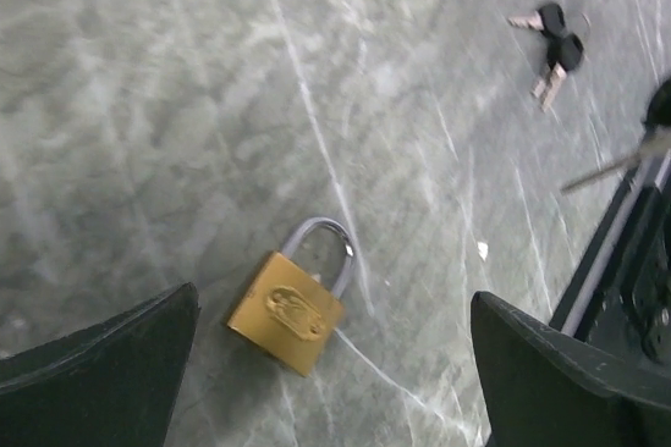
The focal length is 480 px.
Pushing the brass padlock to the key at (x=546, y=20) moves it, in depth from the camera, farther
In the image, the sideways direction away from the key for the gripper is left.
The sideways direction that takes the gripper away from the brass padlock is right.
